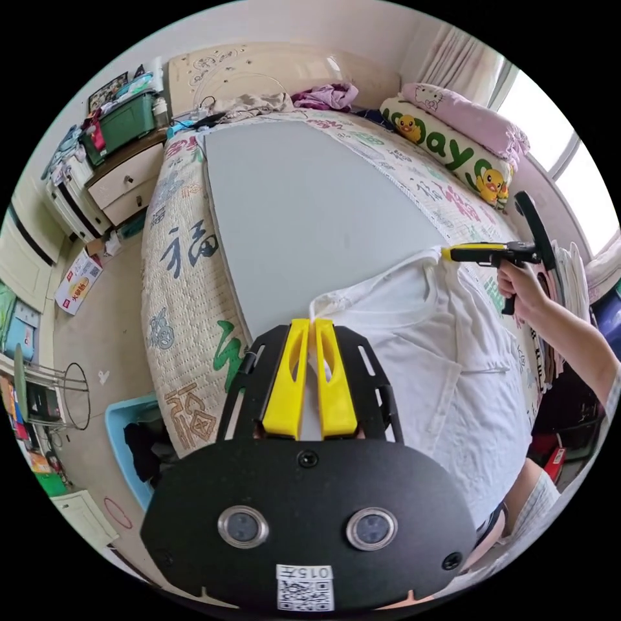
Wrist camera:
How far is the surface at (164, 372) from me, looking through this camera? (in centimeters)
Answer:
19.8 cm.
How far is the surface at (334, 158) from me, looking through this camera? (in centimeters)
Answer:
39.4 cm.
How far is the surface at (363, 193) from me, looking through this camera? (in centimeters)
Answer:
34.0 cm.
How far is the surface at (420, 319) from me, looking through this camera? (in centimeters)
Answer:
25.3 cm.
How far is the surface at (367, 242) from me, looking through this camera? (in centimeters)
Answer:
28.3 cm.
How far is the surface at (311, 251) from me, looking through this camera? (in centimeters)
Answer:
25.8 cm.
